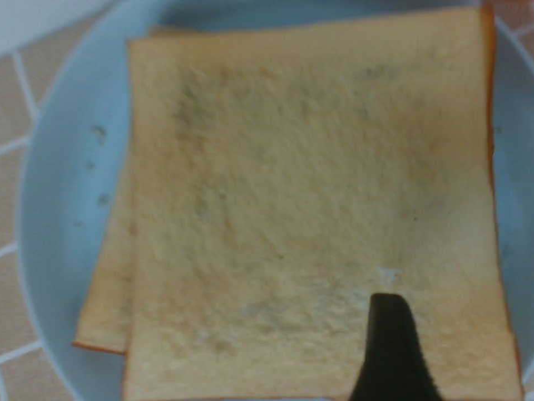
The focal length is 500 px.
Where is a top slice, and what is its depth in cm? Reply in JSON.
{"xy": [300, 195], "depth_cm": 15.4}
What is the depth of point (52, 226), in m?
0.177
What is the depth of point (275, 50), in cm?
16.1
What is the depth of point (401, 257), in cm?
14.8
